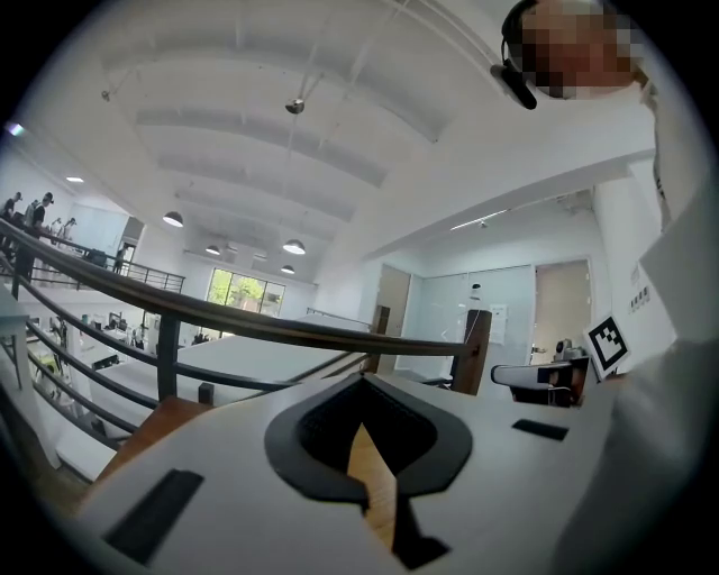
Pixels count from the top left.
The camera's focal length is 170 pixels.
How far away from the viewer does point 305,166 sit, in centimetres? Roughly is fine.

Around 289 centimetres.

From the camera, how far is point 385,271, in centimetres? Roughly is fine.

It's 380 centimetres away.

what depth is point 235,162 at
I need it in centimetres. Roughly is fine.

Point 235,162 sits about 271 centimetres away.

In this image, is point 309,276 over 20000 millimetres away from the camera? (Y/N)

N.

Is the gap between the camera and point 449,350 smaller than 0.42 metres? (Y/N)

N.

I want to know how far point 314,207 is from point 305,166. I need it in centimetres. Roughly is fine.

Straight line: 113 centimetres.

